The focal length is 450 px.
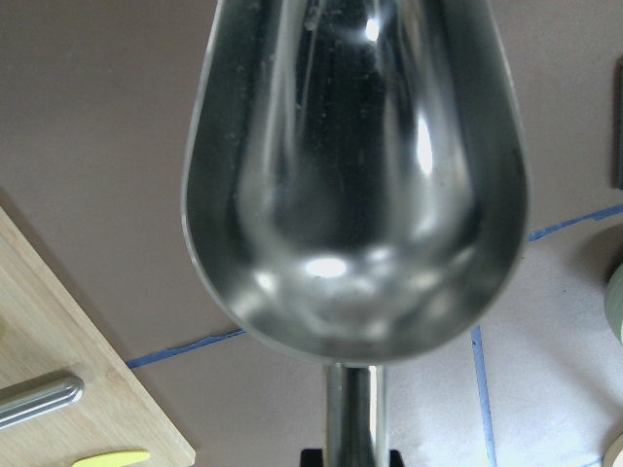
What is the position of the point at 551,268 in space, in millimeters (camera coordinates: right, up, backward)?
(242, -37, -456)

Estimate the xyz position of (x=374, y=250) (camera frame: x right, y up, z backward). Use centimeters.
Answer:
(1.8, -0.5, -13.1)

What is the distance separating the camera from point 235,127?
0.444 ft

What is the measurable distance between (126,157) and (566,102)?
1.181 feet

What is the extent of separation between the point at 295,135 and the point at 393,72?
38 millimetres

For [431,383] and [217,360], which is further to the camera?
[431,383]

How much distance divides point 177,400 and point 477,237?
40.5 cm

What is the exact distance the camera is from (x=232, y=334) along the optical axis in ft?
1.407

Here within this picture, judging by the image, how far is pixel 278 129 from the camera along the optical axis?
0.137 m

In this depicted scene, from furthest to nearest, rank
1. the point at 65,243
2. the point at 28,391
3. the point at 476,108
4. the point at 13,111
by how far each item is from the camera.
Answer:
the point at 28,391
the point at 65,243
the point at 13,111
the point at 476,108

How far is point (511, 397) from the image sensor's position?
1.756ft

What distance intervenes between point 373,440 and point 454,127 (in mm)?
97

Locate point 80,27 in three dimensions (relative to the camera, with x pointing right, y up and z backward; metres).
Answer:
(-0.154, 0.136, -0.298)

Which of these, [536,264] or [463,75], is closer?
[463,75]

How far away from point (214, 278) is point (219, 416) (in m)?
0.401

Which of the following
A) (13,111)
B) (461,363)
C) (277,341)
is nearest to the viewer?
(277,341)

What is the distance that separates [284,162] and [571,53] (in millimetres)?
336

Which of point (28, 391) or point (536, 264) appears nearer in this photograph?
point (28, 391)

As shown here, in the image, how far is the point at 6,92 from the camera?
1.009ft

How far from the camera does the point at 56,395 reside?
384 mm

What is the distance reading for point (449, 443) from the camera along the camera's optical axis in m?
0.555

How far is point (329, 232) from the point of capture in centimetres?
13.2

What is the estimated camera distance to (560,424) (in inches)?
22.59
